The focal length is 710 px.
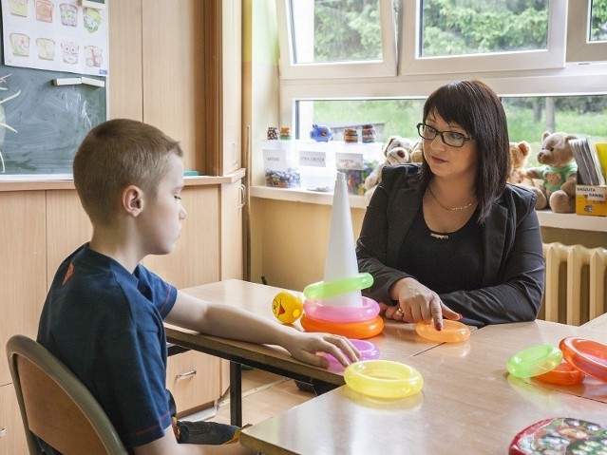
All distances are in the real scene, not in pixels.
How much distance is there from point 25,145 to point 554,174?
191 centimetres

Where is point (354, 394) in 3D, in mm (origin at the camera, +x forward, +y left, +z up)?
(1238, -89, -292)

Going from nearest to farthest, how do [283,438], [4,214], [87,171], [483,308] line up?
[283,438] → [87,171] → [483,308] → [4,214]

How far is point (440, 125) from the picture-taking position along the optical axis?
196cm

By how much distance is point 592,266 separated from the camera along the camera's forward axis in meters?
2.42

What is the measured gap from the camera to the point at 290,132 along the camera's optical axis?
3469mm

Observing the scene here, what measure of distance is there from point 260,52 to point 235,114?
1.31ft

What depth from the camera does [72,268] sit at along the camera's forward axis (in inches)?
48.2

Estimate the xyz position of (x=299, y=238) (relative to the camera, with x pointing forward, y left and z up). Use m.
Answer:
(3.50, 0.02, -0.06)

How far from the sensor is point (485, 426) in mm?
1105

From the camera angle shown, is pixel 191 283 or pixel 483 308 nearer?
pixel 483 308

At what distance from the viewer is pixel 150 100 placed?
292 centimetres

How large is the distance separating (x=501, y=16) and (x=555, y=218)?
858mm

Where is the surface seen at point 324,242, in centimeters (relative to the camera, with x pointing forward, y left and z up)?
(337, -10, -7)

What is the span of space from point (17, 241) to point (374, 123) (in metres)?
1.68

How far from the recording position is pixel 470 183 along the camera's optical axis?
202cm

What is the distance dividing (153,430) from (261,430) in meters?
0.18

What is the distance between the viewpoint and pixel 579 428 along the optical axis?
3.42 ft

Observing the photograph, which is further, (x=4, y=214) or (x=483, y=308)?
(x=4, y=214)

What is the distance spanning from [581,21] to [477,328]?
143 cm

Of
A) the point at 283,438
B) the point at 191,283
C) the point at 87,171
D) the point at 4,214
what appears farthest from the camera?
the point at 191,283

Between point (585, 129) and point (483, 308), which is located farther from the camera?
point (585, 129)

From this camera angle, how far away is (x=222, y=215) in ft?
10.2
